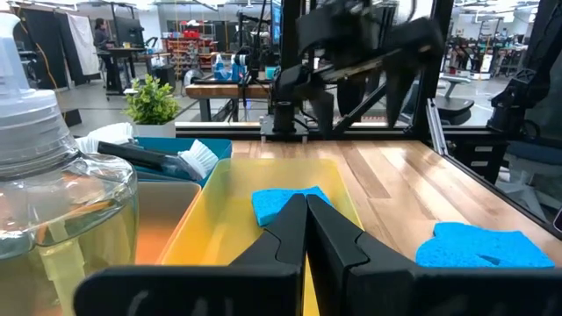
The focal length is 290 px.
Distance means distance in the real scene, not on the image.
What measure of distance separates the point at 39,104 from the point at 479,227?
1.552 feet

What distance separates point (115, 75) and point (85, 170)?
4.836 meters

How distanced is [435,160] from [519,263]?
1.234 feet

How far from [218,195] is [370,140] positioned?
1.706 feet

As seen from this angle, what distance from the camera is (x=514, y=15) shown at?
343.7cm

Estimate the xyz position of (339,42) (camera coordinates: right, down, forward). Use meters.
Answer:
(0.064, -0.134, 0.323)

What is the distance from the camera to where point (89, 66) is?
3948mm

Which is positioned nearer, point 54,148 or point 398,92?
point 54,148

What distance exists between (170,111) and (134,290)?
751 millimetres

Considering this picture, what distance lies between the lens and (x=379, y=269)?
2.18 inches

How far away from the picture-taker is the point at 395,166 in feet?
2.082

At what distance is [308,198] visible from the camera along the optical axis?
0.102 meters

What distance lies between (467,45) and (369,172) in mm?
4125

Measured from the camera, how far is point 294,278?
3.5 centimetres

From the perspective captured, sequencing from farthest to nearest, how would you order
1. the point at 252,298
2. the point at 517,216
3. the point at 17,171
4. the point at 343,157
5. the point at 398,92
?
1. the point at 343,157
2. the point at 517,216
3. the point at 398,92
4. the point at 17,171
5. the point at 252,298

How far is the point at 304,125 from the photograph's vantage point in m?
0.812

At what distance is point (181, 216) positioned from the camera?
1.387 feet

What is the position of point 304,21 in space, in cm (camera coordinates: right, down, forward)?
(2.2, -14.5, 29.5)

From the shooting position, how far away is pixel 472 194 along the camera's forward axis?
51.7cm

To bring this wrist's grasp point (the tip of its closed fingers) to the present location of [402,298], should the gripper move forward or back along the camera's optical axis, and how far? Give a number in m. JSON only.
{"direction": "back", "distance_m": 0.070}

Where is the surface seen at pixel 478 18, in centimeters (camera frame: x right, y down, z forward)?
(250.0, -181.4, 360.4)

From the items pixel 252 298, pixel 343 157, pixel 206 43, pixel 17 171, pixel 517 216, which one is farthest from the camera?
pixel 206 43

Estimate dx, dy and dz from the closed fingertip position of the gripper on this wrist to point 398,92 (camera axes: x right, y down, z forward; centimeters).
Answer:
(11.6, -9.3, 20.0)

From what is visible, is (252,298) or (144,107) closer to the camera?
(252,298)

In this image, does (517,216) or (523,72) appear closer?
(517,216)

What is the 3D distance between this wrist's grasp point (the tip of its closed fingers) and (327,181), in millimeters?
365

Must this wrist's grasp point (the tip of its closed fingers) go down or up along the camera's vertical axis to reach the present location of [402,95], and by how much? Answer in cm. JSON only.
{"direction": "up", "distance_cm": 9.0}
